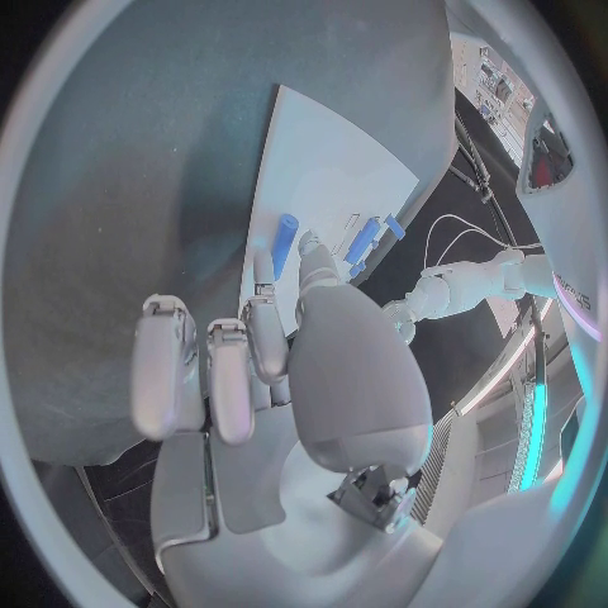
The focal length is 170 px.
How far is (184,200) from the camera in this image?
0.068 metres

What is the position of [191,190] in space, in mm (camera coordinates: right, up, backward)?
(-53, 45, -68)

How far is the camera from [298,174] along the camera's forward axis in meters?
0.103

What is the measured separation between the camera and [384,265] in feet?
2.618

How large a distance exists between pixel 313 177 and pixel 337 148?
26mm

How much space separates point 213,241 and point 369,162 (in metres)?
0.155

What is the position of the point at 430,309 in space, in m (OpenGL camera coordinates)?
(0.329, -0.012, -0.351)

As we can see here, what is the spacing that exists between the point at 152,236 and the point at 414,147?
0.311 m

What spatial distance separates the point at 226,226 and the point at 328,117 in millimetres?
86

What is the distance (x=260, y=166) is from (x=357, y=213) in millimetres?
135

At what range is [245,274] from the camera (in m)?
0.145

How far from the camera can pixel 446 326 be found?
82.2 cm

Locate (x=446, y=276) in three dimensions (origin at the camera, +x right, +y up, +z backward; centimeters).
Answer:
(38.9, 5.6, -34.6)

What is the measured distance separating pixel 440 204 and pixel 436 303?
1.598ft

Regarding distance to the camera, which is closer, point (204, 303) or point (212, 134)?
point (212, 134)

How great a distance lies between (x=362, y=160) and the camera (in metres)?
0.131

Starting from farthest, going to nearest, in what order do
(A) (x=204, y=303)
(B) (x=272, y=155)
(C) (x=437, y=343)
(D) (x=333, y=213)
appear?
(C) (x=437, y=343) → (D) (x=333, y=213) → (A) (x=204, y=303) → (B) (x=272, y=155)

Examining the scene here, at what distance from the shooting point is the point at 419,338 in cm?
92.7

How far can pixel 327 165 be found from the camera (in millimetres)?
113

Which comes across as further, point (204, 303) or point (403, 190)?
point (403, 190)

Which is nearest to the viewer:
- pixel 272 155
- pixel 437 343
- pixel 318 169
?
pixel 272 155

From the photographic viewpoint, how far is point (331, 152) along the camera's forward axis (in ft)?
0.344

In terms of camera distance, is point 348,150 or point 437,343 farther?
point 437,343
